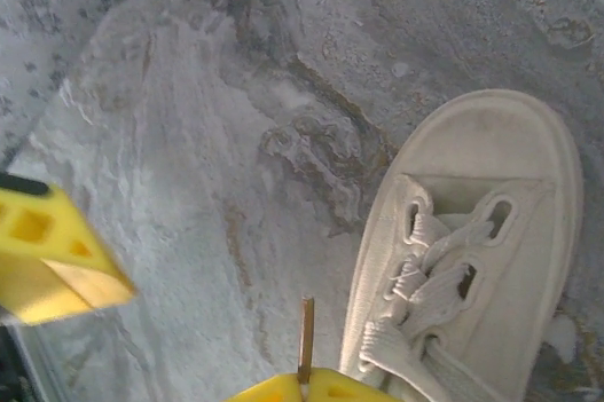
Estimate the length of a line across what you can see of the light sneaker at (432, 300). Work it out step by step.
Actual size: about 9.3 cm
Opposite edges: (349, 304), (560, 294)
Size in pixels = sqrt((560 - 349)^2 + (304 - 294)^2) = 211 px
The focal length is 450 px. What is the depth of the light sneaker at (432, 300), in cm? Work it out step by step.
Depth = focal length * actual size / size in pixels = 450 * 9.3 / 211 = 19.8 cm
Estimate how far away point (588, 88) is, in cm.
22.8
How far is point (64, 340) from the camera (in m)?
0.400
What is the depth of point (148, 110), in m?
0.413
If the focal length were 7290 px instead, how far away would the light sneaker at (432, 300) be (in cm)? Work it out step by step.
Depth = focal length * actual size / size in pixels = 7290 * 9.3 / 211 = 321.3 cm
